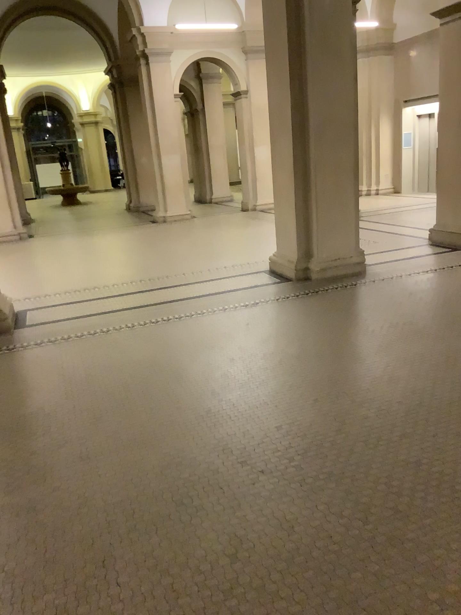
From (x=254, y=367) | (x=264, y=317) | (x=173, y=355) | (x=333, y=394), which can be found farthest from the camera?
(x=264, y=317)

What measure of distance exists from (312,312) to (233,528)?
117 inches

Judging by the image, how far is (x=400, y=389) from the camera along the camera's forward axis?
3301 millimetres

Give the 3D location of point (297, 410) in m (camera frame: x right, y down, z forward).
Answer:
(0.42, 0.68, 3.16)

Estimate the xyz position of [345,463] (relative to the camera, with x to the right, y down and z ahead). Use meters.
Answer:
(0.59, 0.83, 2.60)

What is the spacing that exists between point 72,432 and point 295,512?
60.3 inches

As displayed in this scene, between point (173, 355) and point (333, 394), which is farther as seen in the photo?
point (173, 355)

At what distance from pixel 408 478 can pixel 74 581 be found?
5.07 ft

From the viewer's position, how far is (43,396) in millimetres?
3697

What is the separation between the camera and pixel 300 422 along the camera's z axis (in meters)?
3.02

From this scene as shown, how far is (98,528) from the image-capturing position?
2.28 metres

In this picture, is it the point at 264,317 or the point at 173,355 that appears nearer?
the point at 173,355

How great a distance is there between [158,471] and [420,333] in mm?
2518

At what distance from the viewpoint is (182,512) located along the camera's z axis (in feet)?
7.67

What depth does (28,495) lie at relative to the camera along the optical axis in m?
2.56

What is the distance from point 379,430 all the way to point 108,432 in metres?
1.60

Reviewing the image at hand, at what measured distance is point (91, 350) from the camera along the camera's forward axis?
4.47 meters

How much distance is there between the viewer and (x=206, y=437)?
2961 millimetres

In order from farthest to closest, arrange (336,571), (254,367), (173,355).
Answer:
(173,355) > (254,367) > (336,571)

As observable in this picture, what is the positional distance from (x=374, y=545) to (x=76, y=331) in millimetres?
3554

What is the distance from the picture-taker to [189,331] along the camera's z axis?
4.70 metres

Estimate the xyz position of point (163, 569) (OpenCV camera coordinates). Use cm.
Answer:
(-26, 106, 201)
